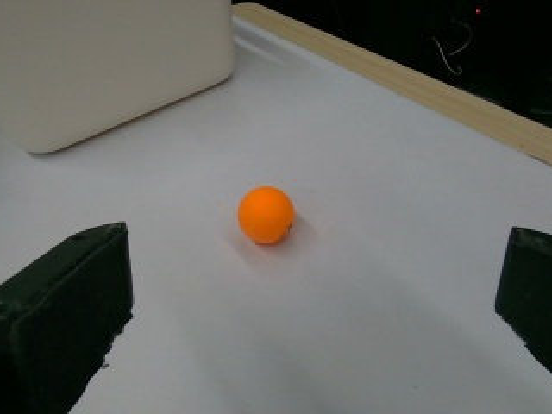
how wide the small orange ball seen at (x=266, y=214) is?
1.5 inches
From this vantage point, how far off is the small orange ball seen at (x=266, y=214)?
9.7 inches
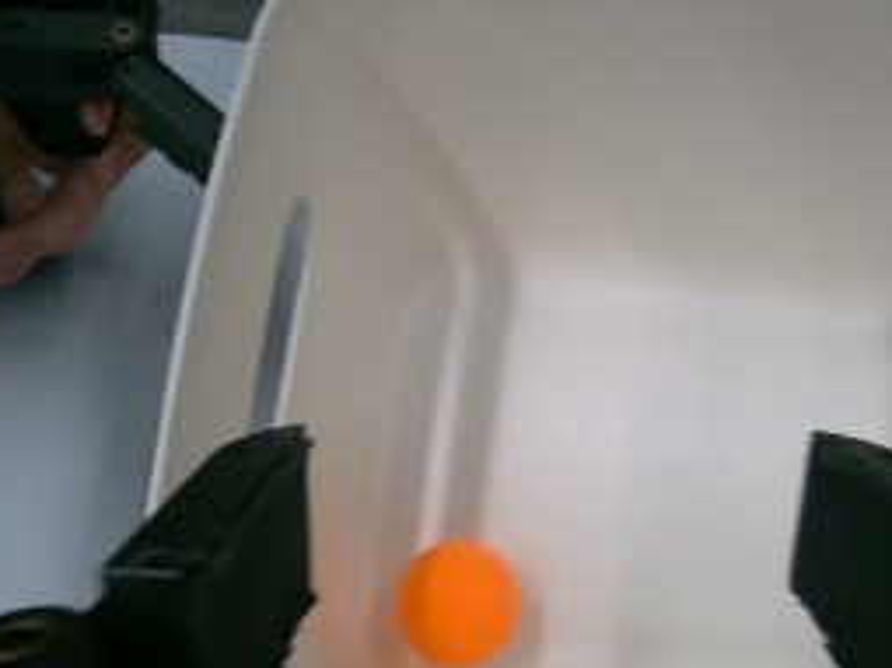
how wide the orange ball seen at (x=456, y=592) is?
1.5 inches
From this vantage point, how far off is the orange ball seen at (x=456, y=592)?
9.6 inches
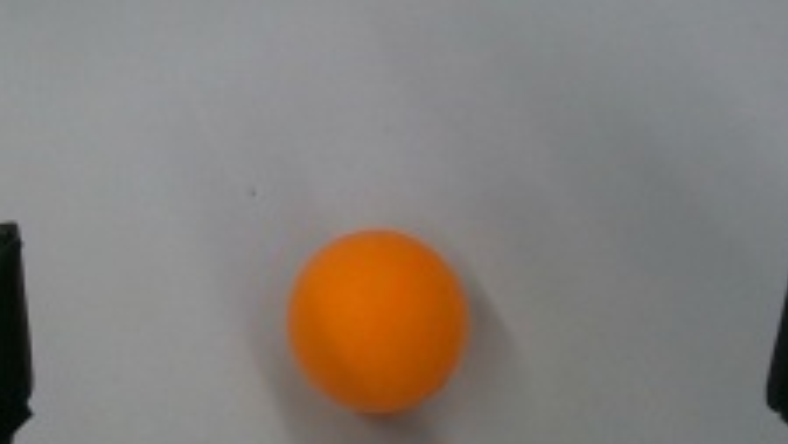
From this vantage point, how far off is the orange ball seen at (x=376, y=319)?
6.0 inches
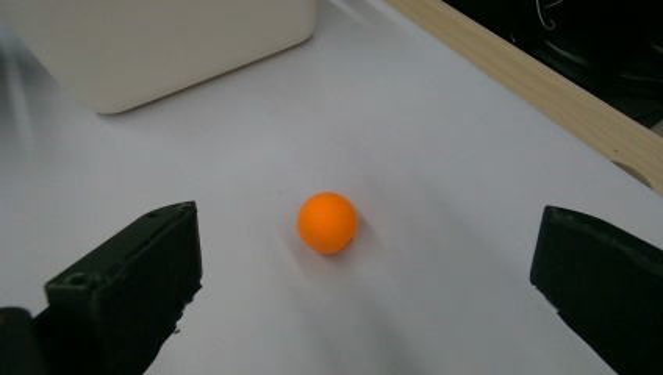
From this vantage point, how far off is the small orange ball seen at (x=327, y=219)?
8.1 inches
